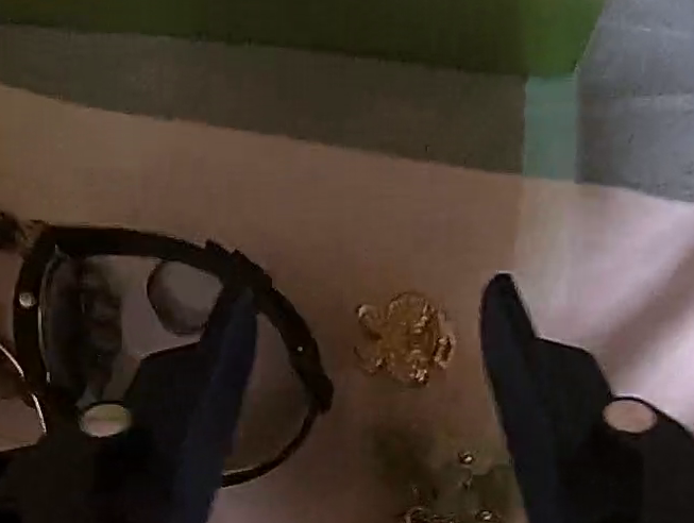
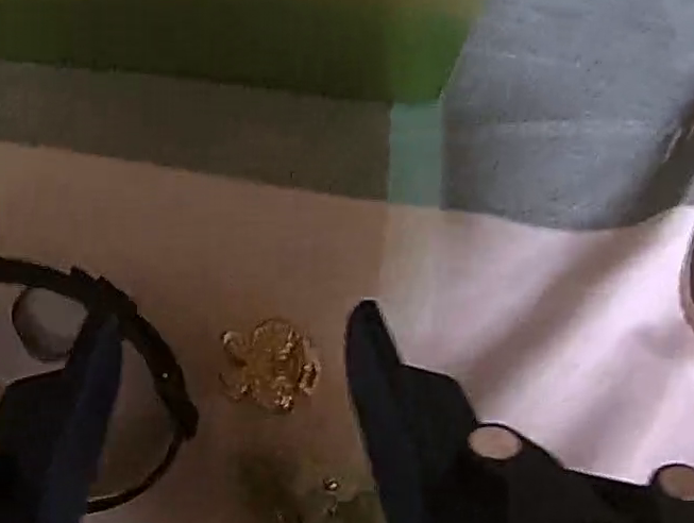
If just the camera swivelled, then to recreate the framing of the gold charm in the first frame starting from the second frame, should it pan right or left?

left

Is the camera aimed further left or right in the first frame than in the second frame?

left

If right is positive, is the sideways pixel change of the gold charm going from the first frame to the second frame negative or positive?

negative

